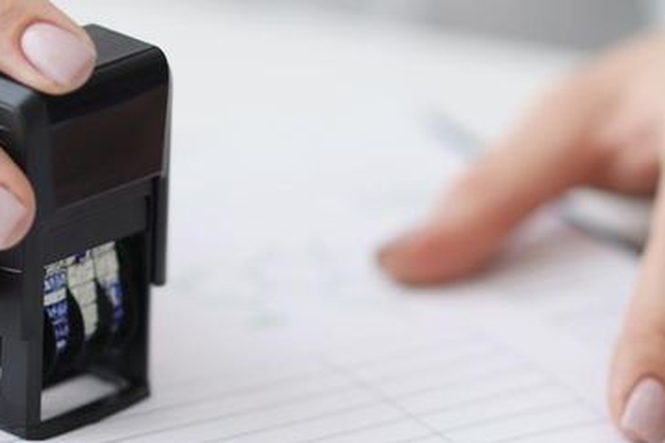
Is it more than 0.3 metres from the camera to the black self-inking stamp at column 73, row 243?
yes
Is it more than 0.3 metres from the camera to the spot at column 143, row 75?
yes
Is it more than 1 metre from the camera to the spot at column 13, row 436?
no
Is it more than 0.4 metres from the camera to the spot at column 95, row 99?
yes
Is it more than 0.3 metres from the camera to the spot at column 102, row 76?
yes
